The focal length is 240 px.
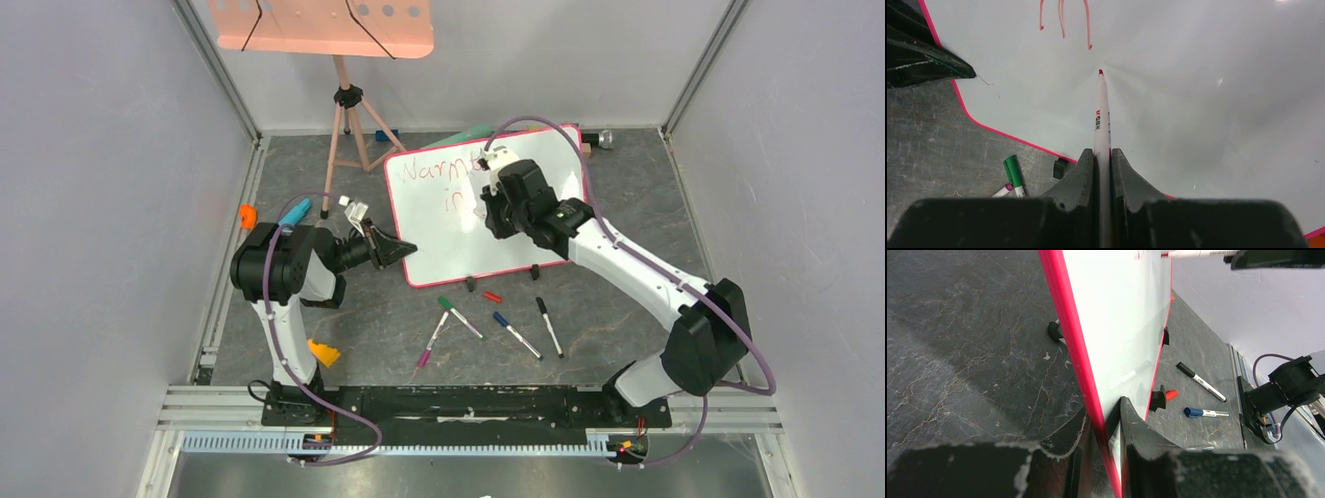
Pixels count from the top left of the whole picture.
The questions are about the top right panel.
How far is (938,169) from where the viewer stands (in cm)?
33.5

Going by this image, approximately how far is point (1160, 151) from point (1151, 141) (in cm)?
1.5

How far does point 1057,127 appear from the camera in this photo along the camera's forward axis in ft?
0.872

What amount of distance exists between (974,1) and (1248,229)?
0.753 feet

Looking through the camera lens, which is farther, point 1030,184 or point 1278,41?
point 1030,184

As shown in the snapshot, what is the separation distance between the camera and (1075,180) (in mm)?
92

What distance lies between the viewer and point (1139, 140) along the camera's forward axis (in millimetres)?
238

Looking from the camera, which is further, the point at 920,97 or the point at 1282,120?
the point at 920,97

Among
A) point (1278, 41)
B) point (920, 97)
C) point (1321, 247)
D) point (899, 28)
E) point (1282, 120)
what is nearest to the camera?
point (1278, 41)

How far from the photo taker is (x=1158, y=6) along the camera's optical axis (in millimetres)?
150

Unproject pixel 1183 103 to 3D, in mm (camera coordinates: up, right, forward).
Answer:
(16, 62, 192)

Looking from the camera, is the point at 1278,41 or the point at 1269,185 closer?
the point at 1278,41

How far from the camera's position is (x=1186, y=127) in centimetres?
20.7

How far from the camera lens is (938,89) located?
33.2 cm

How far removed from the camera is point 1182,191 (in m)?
0.268

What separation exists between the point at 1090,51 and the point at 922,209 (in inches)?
6.66

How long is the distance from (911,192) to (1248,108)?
0.424 m

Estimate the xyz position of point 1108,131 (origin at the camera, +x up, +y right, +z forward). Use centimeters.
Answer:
(-0.4, 0.1, 14.5)

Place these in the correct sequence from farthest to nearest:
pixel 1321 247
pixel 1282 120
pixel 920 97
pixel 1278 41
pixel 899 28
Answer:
1. pixel 920 97
2. pixel 1321 247
3. pixel 899 28
4. pixel 1282 120
5. pixel 1278 41

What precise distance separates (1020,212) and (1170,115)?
18.5 centimetres

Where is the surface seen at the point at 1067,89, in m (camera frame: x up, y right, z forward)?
(0.031, -0.036, 0.223)

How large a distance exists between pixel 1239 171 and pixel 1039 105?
20.2 centimetres

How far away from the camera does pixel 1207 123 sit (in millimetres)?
197
